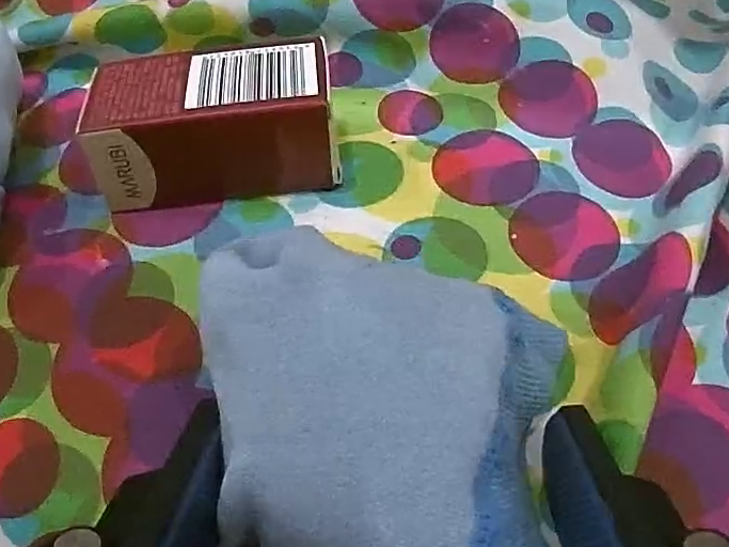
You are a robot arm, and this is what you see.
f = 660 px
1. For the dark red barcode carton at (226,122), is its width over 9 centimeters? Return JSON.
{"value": false}
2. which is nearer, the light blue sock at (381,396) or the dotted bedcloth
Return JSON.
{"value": "light blue sock"}
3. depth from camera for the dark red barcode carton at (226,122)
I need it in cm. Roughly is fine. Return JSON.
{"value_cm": 15}
